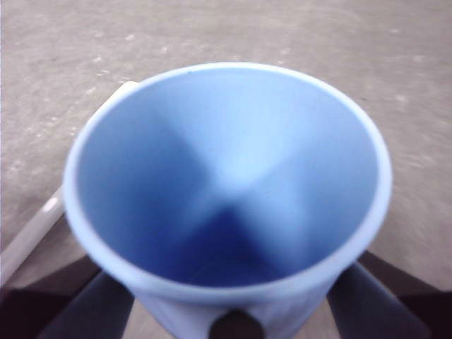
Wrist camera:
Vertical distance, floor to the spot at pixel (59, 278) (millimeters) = 167
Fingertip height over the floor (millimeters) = 118
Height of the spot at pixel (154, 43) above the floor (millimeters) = 0
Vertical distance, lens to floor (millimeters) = 236
